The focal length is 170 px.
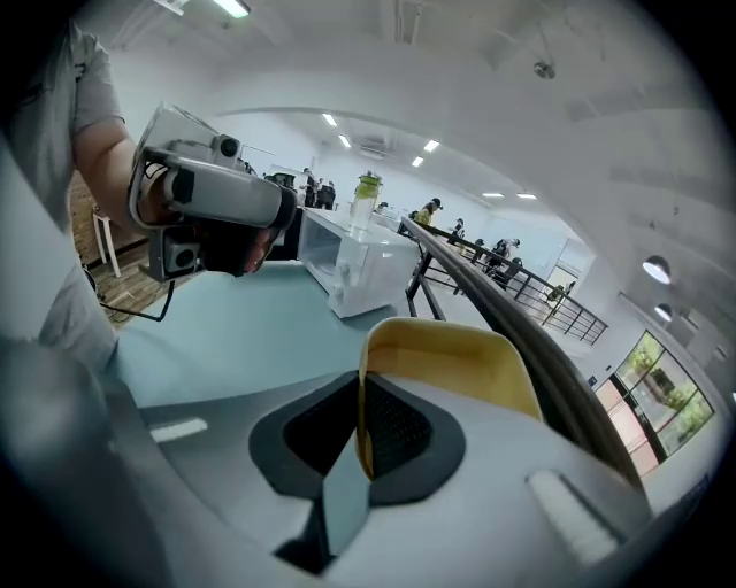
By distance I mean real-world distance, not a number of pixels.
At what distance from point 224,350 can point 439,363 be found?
43.7cm

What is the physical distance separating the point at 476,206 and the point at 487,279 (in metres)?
6.808

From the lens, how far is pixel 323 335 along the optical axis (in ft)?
1.506

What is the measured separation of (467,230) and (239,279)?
6971 mm

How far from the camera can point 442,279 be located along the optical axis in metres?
2.819

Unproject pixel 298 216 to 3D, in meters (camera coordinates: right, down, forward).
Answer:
(-0.280, -0.306, 0.681)

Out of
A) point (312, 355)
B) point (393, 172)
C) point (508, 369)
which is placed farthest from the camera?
point (393, 172)

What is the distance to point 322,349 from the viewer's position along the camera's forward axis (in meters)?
0.420

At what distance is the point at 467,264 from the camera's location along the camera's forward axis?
55.2 centimetres

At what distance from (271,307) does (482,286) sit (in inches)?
24.43

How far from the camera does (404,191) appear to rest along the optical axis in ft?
17.968

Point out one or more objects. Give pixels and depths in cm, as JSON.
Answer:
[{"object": "container", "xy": [454, 369], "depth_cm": 15.1}]

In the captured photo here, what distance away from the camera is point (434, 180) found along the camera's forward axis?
5.260 metres

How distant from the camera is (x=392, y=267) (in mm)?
537

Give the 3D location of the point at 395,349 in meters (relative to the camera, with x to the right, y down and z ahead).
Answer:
(0.027, 0.055, 0.150)

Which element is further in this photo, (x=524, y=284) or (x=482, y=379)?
(x=524, y=284)

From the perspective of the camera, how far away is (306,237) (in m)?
0.743

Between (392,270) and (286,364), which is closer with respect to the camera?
(286,364)
